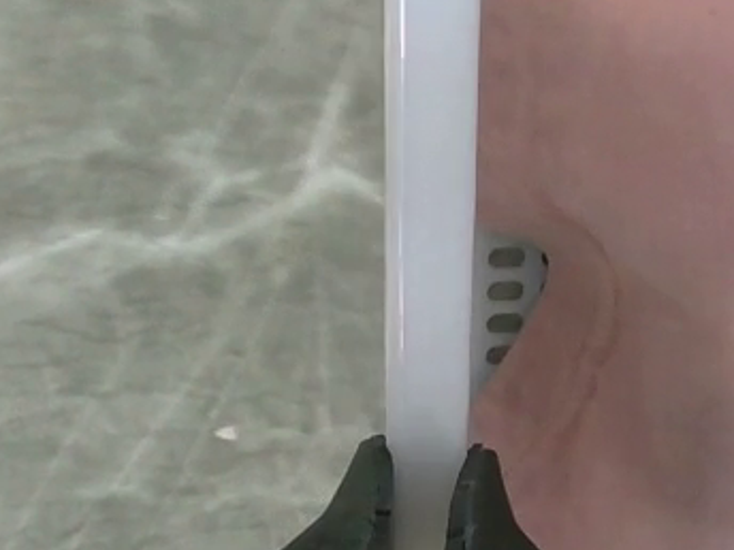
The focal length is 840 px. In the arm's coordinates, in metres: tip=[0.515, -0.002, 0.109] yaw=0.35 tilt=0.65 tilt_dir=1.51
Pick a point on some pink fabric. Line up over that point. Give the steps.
Pink fabric: pixel (703, 18)
Spot straight below the gripper: (347, 335)
Error right in the image ≈ 0.086 m
Error up in the image ≈ 0.082 m
Image right, in the arm's axes = (cos(yaw), sin(yaw)) = (cos(0.35), sin(0.35)) = (0.939, 0.343)
Image up, in the arm's axes = (-sin(yaw), cos(yaw)) = (-0.343, 0.939)
Move = error right × image right + error up × image up = 0.086 × (0.939, 0.343) + 0.082 × (-0.343, 0.939) = (0.053, 0.106) m
Target = tip + move = (0.515, -0.002) + (0.053, 0.106) = (0.568, 0.104) m
Length of the move = √(0.053² + 0.106²) = 0.119 m
Lined up already (within 0.02 m)? 0.119 ≥ 0.02, so no
